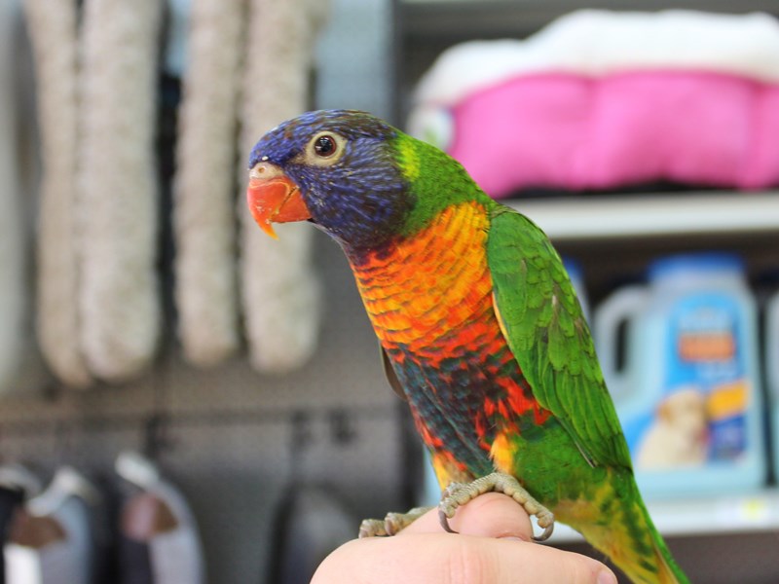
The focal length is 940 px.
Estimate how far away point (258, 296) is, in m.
0.962
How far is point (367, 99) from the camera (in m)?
1.286
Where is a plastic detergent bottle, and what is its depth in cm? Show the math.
Location: (686, 377)
Edges: (673, 256), (700, 493)
Size in the image = √((700 - 673)² + (493 - 256)²) = 239 px
True size ≈ 26.0 cm
Distance from the camera = focal length · true size / size in the image = 940 · 26.0 / 239 = 102.3 cm
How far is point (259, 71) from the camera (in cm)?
94.7
